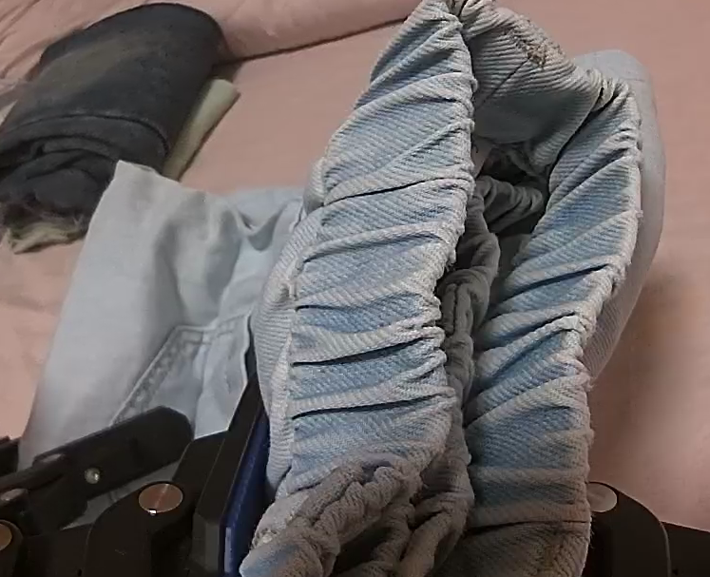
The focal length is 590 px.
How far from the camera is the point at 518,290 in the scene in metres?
0.095

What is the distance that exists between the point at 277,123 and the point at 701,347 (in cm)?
34.9

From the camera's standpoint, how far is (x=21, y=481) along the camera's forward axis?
11.8cm

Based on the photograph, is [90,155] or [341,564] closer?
[341,564]

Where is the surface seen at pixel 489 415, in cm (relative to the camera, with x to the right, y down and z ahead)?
(1.9, 1.8, 8.2)

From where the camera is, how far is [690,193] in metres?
0.229

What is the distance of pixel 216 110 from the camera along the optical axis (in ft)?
1.611

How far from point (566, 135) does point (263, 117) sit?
1.275 ft

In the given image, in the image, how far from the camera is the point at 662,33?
0.979ft

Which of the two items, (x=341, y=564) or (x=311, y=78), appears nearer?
(x=341, y=564)

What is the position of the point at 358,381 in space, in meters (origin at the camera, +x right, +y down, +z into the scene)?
(0.000, 0.012, 0.079)

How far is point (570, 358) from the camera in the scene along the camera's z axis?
82 mm

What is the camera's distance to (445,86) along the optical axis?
0.282ft

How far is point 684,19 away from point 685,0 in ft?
0.082

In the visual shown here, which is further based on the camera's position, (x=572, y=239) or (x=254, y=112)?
(x=254, y=112)

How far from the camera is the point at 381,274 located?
0.082 m

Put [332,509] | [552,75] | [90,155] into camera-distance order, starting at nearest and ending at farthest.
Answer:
[332,509]
[552,75]
[90,155]

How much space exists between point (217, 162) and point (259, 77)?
11.5 cm

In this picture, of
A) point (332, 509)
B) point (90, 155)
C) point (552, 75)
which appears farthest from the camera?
point (90, 155)

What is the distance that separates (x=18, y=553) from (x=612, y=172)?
0.112 metres

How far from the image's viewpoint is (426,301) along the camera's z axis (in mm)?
78

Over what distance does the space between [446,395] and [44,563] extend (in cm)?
6.3

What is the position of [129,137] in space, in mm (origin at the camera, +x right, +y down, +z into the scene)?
(-174, -112, 420)
